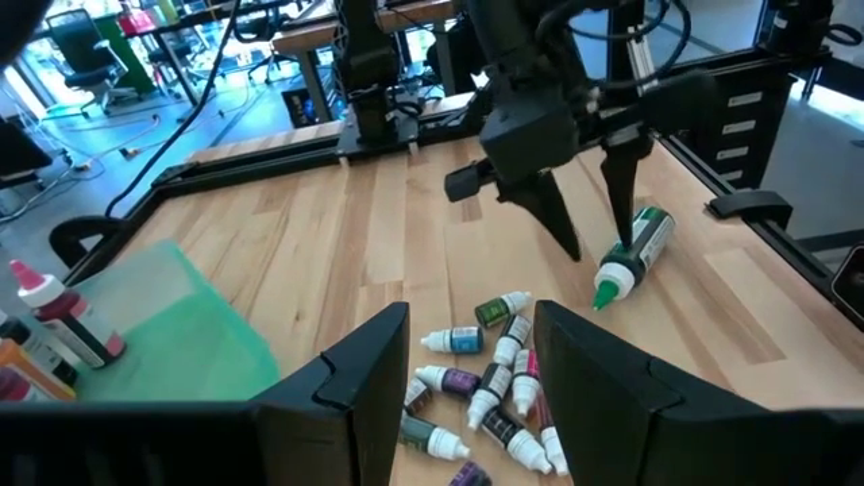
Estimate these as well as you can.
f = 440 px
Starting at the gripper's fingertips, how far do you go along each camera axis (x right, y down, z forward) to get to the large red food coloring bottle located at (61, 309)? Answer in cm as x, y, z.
(-33.1, 3.5, 26.2)
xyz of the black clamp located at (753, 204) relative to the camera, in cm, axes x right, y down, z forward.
(29.3, -3.9, 39.7)
